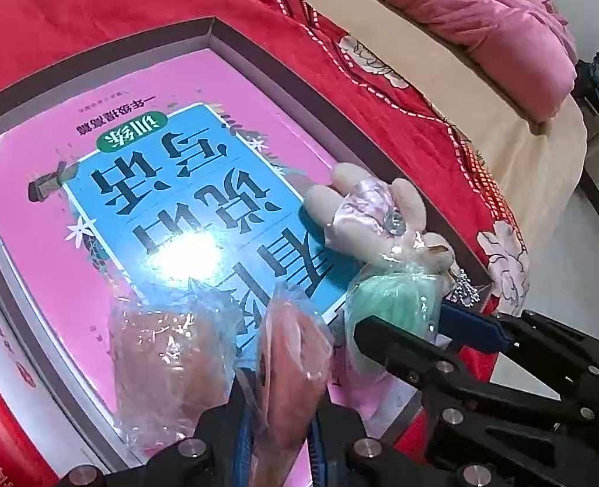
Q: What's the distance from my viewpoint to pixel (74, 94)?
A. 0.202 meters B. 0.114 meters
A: A
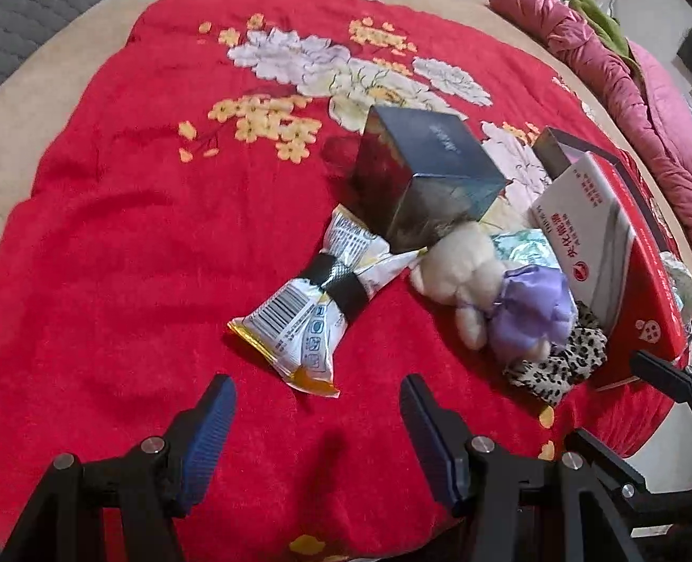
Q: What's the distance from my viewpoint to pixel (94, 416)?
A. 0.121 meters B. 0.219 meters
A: A
